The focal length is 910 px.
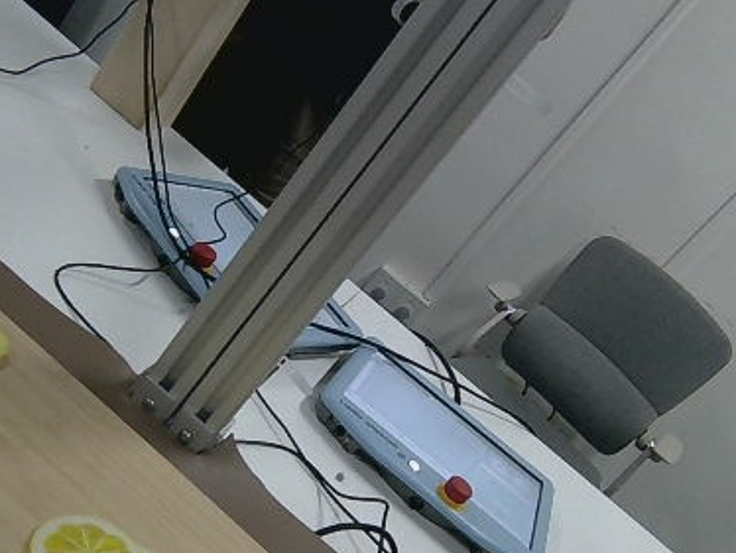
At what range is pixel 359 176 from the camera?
530mm

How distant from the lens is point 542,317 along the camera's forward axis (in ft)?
7.580

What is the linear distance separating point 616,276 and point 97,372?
1861mm

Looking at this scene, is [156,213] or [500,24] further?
[156,213]

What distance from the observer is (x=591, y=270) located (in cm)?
230.8

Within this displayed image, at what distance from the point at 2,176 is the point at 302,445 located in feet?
1.364

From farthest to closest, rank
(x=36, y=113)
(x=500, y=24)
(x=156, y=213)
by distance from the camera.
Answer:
(x=36, y=113), (x=156, y=213), (x=500, y=24)

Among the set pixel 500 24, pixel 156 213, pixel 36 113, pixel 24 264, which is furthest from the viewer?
pixel 36 113

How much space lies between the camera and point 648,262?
2.261 meters

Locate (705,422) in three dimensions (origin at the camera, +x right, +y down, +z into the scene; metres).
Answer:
(0.906, 0.393, 2.465)

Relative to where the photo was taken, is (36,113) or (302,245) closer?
(302,245)

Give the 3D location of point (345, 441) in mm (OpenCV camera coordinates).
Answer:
(-24, 173, 943)

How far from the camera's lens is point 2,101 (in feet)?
3.487

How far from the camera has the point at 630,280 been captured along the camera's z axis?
7.434 feet

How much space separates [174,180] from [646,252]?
5.248ft

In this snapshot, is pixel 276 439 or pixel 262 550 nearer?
pixel 262 550

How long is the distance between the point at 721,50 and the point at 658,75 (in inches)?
5.84

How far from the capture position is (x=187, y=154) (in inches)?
50.48

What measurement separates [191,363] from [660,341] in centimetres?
185.3

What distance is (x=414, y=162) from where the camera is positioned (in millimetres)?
519

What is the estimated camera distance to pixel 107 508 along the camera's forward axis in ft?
1.619

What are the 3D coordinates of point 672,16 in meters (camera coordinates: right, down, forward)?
(0.722, -0.616, 2.250)

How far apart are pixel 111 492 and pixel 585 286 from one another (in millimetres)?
1939
